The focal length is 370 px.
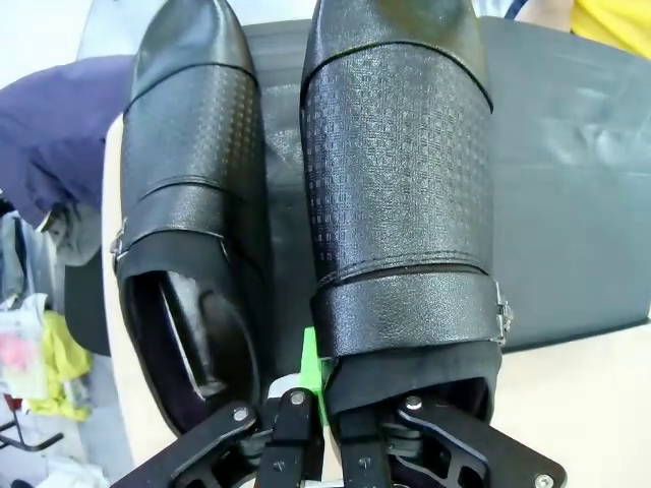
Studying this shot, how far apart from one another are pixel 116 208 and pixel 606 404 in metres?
0.579

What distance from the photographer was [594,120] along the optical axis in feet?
0.727

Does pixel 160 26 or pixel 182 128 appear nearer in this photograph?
pixel 182 128

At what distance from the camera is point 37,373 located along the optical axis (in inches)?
41.29

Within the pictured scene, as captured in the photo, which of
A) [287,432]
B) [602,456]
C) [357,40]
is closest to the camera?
[287,432]

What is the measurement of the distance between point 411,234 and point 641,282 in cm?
30.4

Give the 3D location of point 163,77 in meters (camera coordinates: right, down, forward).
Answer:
(-0.093, -0.097, 0.179)

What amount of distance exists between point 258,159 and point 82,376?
1.477m

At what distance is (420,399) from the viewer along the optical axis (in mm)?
96

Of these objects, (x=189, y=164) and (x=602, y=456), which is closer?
(x=189, y=164)

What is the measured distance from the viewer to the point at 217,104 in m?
0.168

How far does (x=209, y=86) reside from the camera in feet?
0.559

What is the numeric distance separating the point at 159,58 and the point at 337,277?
175 mm

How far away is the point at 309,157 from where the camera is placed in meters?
0.125

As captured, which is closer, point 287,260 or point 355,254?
point 355,254

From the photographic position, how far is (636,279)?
250 millimetres

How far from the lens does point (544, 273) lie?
0.807ft

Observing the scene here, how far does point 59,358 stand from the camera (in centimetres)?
108.0

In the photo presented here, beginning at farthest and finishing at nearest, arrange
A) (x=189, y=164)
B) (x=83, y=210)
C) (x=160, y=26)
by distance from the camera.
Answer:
(x=83, y=210) > (x=160, y=26) > (x=189, y=164)

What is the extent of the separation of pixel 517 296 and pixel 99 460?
1.712m

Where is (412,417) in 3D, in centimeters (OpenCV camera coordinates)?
(2.3, 4.5, 9.0)

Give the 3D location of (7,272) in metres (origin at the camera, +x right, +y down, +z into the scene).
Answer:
(-1.295, 0.094, 1.089)

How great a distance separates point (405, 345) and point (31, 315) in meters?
1.526
